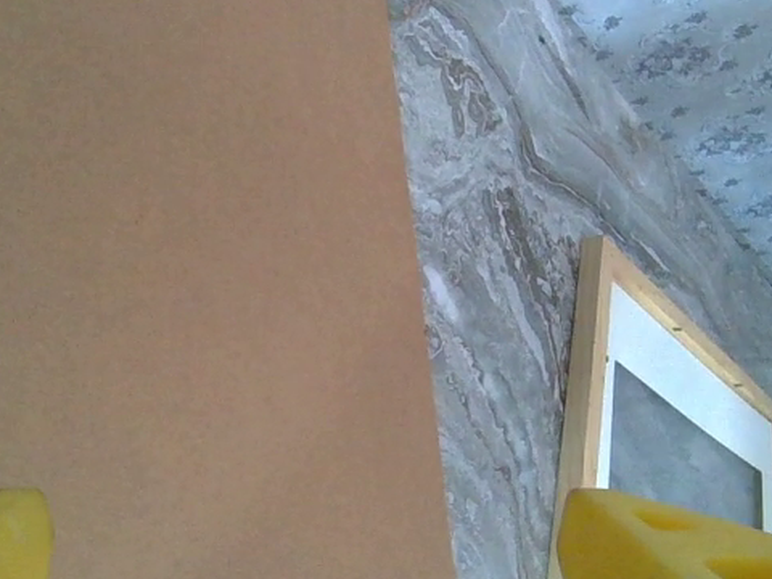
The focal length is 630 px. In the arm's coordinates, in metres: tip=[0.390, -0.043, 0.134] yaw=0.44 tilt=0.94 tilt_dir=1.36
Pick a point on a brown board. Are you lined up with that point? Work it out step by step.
Brown board: pixel (92, 229)
Where the gripper would land if lowered straight down: (46, 486)
Error right in the image ≈ 0.007 m
Error up in the image ≈ 0.080 m
Image right, in the arm's axes = (cos(yaw), sin(yaw)) = (cos(0.44), sin(0.44)) = (0.905, 0.426)
Image up, in the arm's axes = (-sin(yaw), cos(yaw)) = (-0.426, 0.905)
Move = error right · image right + error up · image up = 0.007 · (0.905, 0.426) + 0.080 · (-0.426, 0.905) = (-0.028, 0.075) m
Target = tip + move = (0.390, -0.043) + (-0.028, 0.075) = (0.362, 0.032) m
Distance to move = √((-0.028)² + 0.075²) = 0.080 m
Lined up (within 0.02 m)? 0.080 ≥ 0.02, so no
